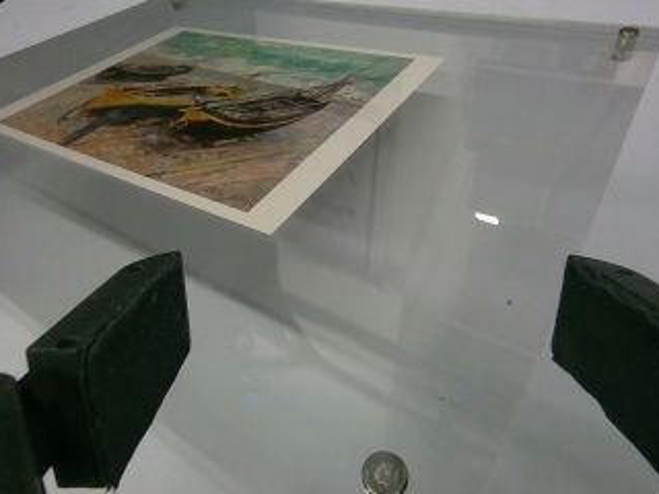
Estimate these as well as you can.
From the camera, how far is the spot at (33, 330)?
Around 19.9cm

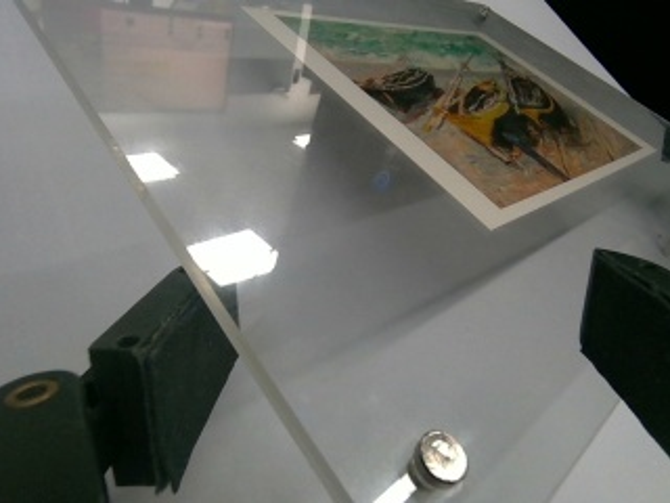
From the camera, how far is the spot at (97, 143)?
Around 14.4cm

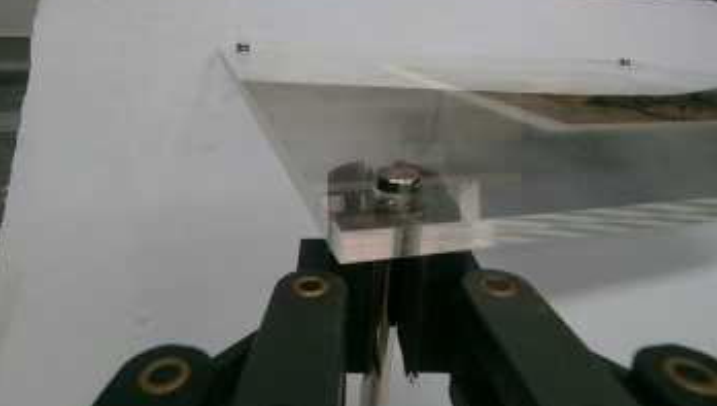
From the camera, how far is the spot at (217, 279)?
Around 16.3cm

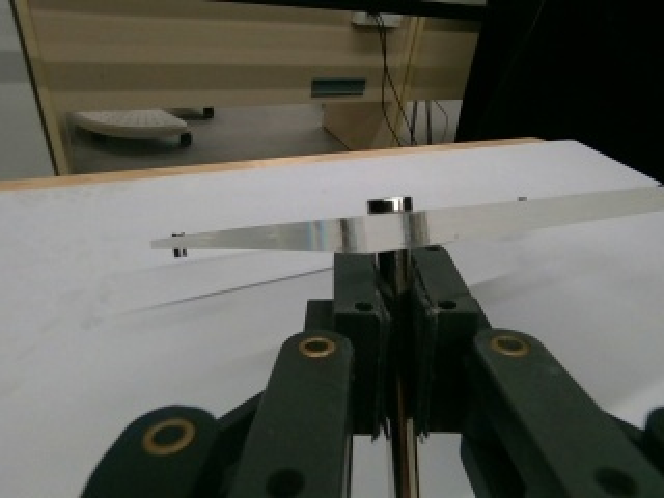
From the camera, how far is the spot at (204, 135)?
Around 195.5cm

